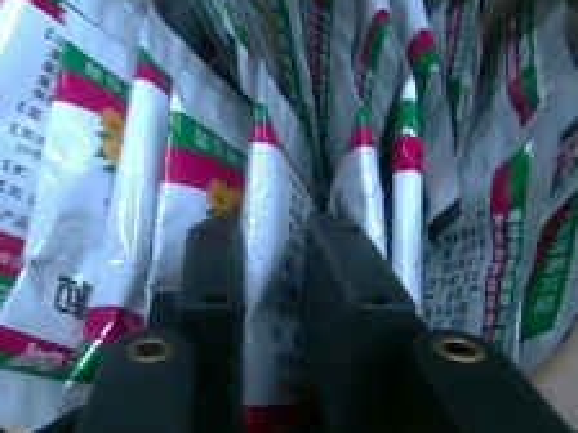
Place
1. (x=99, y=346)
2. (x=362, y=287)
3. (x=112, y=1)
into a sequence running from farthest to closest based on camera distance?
(x=112, y=1)
(x=99, y=346)
(x=362, y=287)

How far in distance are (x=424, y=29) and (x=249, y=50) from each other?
0.116 feet

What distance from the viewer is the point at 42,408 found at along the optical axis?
3.54 inches

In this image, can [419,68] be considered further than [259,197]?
Yes

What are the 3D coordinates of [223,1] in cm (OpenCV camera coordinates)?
(-1.3, -4.3, 11.2)

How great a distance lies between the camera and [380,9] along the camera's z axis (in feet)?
0.382

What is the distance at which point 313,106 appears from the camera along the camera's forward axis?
0.388ft

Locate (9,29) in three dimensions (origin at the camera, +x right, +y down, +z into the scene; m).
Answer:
(-0.052, -0.035, 0.100)

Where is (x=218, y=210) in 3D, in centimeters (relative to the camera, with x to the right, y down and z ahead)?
(-1.4, -0.1, 10.8)

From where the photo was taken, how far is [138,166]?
0.103 m

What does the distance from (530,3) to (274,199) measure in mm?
91

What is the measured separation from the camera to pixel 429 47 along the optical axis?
0.377 feet

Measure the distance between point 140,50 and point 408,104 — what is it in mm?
53

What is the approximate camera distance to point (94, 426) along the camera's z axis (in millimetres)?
54

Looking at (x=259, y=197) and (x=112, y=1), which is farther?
(x=112, y=1)

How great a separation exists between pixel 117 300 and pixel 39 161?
0.029 meters

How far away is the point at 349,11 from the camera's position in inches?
4.71

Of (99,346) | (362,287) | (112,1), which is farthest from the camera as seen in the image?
(112,1)

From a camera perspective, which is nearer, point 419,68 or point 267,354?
point 267,354

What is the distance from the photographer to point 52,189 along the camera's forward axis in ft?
0.318

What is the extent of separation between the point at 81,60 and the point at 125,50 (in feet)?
0.037

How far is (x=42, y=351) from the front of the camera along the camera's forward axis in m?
0.090

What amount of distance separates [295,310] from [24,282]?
0.046 meters
